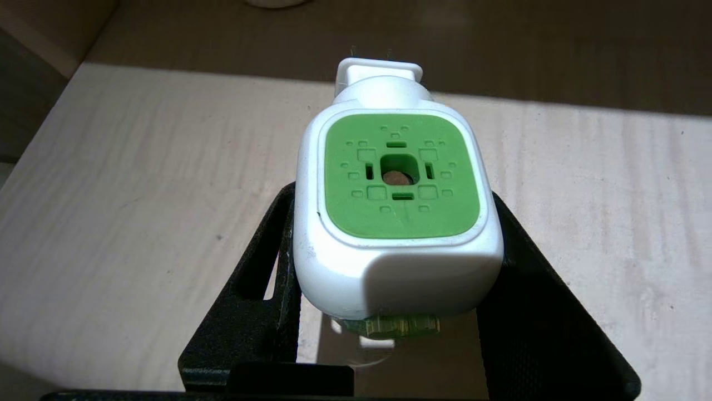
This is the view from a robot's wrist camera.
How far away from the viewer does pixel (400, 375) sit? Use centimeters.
Pixel (400, 375) sits about 16.2 centimetres away.
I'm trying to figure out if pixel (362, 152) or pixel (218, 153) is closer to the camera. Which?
Pixel (362, 152), I think.
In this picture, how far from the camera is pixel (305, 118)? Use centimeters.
Depth: 22.0 centimetres.
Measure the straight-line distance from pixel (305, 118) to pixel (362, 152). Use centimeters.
It comes to 14.1 centimetres.
